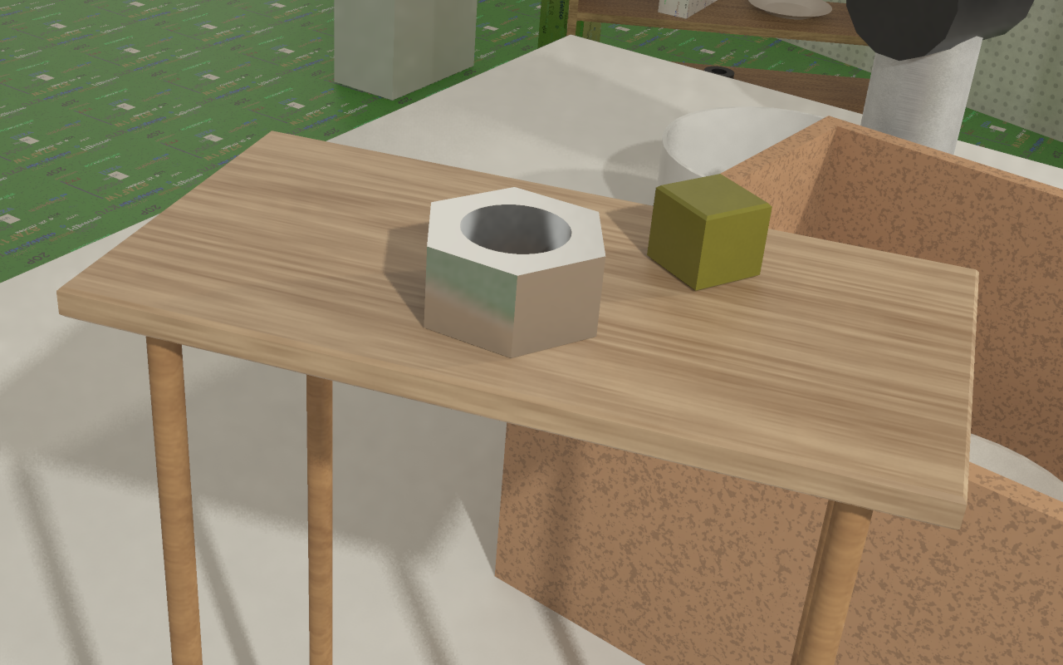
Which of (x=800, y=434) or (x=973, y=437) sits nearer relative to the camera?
(x=800, y=434)

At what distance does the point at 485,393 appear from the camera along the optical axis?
0.282 meters

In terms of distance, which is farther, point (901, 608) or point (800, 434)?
point (901, 608)

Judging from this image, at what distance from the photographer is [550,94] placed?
1292 millimetres

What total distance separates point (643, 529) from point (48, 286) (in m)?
0.492

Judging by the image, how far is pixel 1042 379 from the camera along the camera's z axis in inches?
30.56

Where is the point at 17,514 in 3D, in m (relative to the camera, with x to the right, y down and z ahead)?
(-0.267, 0.094, 0.702)

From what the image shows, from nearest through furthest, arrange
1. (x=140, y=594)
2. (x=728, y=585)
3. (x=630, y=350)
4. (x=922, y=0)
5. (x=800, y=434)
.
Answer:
(x=800, y=434) < (x=630, y=350) < (x=728, y=585) < (x=140, y=594) < (x=922, y=0)

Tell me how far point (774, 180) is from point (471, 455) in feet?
0.758

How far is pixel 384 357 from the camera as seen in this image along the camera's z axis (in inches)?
11.35

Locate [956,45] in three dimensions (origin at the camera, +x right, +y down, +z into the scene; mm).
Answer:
(308, -208, 982)

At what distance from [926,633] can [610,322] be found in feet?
0.949

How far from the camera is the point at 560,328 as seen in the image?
0.295 meters

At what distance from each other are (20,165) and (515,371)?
2.912 meters

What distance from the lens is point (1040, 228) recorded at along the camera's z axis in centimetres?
74.5

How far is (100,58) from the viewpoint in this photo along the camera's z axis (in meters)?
3.559

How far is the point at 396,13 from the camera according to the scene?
10.957 ft
